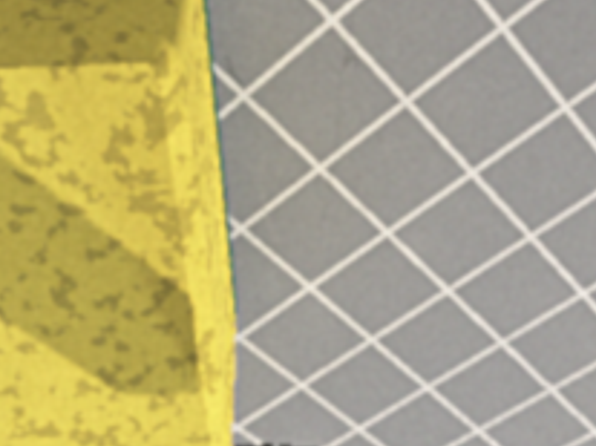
Q: From where the camera sits, does point x=344, y=202 lie nearer than point x=318, y=389? Answer yes or no.
A: Yes.
Q: From where the camera sits, does point x=536, y=165 lie nearer than point x=113, y=427? Answer yes or no.
A: No.
Q: Camera distance of point x=508, y=246?
A: About 14.6 cm.
Q: How far off is point x=283, y=286 from whoever took this picture?
A: About 14.9 cm.
Q: Point x=318, y=389 is how far from point x=344, y=202?
A: About 4.1 cm.
Q: Work out how far point x=113, y=427 is from point x=508, y=246.
A: About 7.0 cm.
